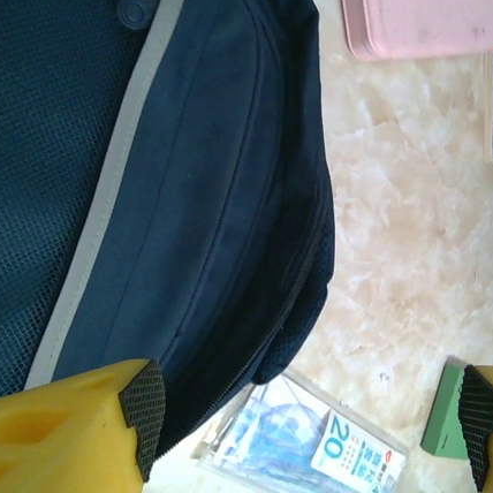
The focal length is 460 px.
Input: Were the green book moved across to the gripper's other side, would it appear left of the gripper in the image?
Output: yes
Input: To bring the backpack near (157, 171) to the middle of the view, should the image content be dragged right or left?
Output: right
